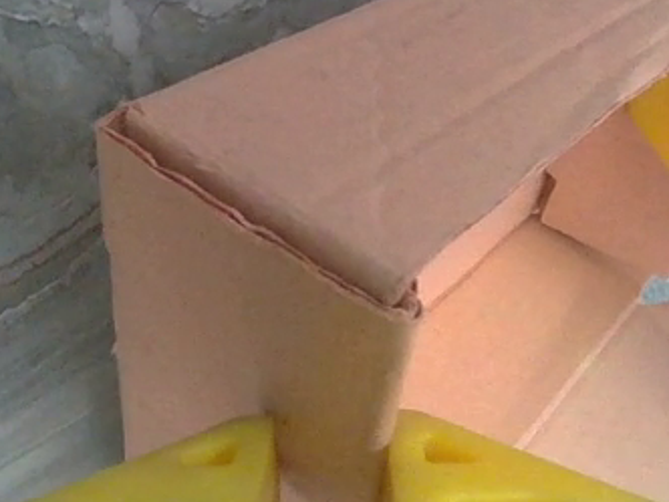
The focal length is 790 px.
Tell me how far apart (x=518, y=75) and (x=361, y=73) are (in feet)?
0.07

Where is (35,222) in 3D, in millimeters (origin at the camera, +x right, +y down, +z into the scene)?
(-45, -4, 119)

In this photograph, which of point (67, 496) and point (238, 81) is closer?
point (67, 496)

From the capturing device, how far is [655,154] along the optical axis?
198 mm

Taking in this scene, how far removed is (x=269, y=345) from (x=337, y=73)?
0.115ft

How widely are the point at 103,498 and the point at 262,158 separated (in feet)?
0.12

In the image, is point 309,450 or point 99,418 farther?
point 99,418

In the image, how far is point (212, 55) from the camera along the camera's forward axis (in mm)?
137

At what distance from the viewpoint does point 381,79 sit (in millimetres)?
98

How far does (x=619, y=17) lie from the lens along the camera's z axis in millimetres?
115

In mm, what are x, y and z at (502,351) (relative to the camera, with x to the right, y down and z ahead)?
(43, 25, 207)

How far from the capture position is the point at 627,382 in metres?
0.21

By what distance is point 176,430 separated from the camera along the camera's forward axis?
0.12 metres

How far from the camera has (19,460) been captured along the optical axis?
127 millimetres

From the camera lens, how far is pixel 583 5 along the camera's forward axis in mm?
117

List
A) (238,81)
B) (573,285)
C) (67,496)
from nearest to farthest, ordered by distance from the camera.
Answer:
(67,496) → (238,81) → (573,285)

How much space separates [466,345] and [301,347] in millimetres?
126

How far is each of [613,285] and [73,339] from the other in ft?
0.52

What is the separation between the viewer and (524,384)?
203 millimetres

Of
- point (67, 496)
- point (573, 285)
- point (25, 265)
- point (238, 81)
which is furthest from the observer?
point (573, 285)

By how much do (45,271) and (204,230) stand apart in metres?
0.05

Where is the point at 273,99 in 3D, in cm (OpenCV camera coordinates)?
(-0.7, -1.8, 9.3)

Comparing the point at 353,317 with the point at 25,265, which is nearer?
the point at 353,317
